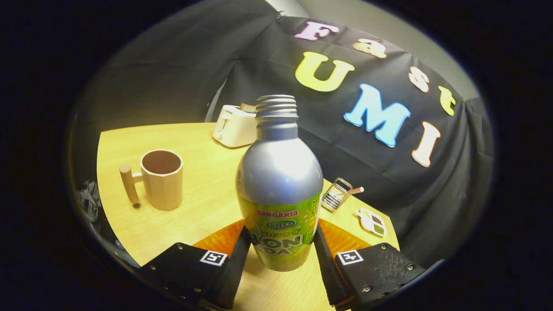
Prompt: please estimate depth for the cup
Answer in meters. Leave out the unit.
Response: 0.182

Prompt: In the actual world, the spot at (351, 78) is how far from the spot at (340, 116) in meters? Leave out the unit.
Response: 0.271

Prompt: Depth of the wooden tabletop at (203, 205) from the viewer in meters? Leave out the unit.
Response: 0.281

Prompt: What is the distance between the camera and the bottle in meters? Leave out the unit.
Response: 0.078

